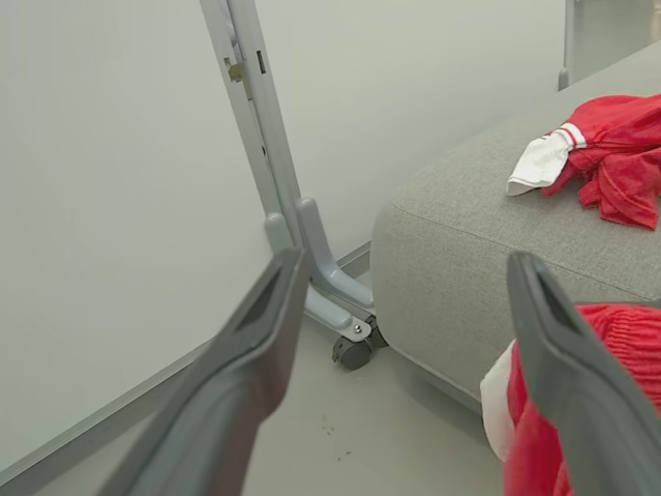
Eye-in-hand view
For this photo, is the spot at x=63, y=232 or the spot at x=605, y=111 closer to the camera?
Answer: spot at x=605, y=111
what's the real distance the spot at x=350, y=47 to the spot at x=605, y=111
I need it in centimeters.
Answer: 51.3
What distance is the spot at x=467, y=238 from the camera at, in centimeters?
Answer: 54.7
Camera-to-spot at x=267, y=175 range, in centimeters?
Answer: 86.5
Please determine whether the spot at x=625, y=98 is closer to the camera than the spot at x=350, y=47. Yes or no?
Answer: Yes
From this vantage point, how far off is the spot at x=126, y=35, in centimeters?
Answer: 67.5
